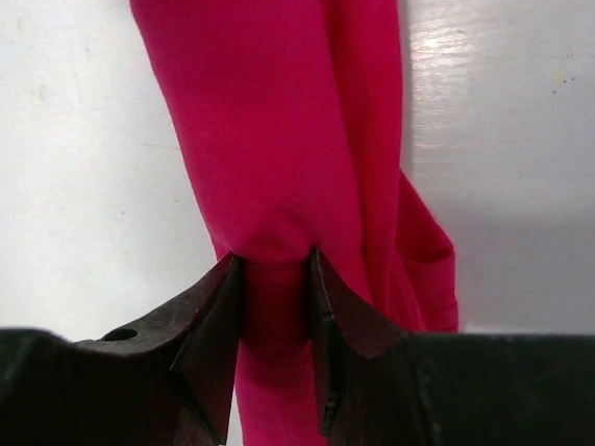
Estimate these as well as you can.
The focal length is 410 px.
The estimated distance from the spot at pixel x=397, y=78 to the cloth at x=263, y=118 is 50mm.
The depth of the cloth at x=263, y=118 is 124mm.
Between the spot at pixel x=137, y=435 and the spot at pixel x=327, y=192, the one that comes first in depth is the spot at pixel x=137, y=435.
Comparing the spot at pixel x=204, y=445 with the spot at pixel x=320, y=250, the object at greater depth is the spot at pixel x=320, y=250.
